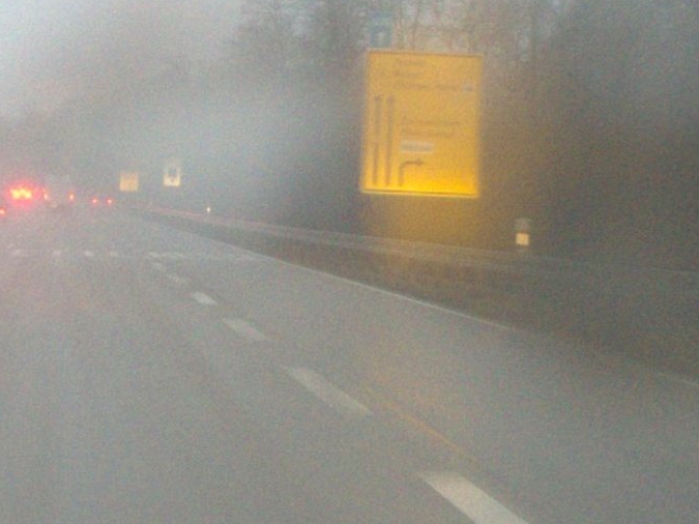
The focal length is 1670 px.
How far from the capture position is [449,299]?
43.3 meters

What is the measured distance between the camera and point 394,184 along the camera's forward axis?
43.0 metres

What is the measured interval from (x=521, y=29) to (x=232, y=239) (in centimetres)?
886

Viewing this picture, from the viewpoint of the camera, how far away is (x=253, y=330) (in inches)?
1692

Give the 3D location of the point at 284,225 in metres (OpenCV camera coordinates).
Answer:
(-1.68, -0.91, 42.98)

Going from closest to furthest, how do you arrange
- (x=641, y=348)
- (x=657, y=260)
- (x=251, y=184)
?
(x=641, y=348) → (x=657, y=260) → (x=251, y=184)

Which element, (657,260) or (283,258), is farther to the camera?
(283,258)

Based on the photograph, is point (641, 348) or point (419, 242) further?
point (419, 242)

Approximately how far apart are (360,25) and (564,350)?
30.4 feet

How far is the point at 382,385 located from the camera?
142 ft

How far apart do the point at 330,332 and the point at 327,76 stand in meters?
6.22

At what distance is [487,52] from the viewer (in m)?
43.1

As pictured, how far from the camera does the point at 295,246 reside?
42909 millimetres

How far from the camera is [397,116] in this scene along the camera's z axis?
43017mm

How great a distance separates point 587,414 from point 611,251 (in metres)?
3.92

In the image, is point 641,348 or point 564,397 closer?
point 641,348

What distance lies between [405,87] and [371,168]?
2.13m

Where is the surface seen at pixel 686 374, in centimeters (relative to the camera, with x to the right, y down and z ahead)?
(303, 97, 1592)

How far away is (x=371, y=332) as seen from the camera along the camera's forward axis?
43.1 m

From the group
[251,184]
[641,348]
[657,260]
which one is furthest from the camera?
[251,184]

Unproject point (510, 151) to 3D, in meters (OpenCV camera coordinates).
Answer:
(4.01, -2.69, 43.18)

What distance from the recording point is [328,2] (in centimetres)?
4276

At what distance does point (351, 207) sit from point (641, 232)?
9.60 meters
